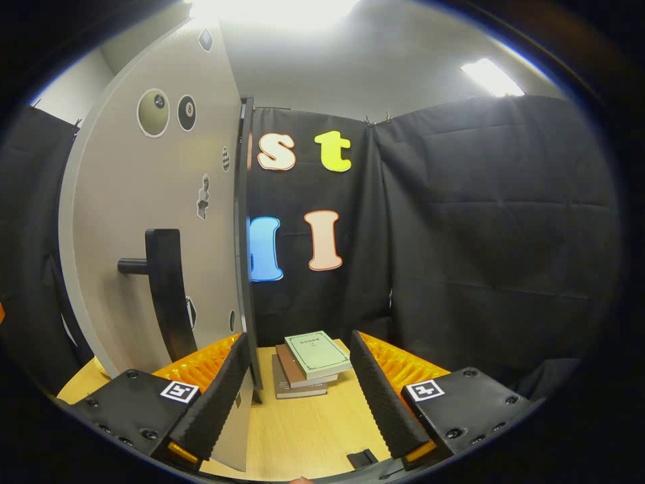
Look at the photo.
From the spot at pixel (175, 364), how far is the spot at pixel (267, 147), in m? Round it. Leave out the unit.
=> 0.90
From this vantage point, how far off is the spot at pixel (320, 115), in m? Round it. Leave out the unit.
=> 0.91
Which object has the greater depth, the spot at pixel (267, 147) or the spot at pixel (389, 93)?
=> spot at pixel (389, 93)
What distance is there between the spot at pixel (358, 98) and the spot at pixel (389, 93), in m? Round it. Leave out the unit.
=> 0.24
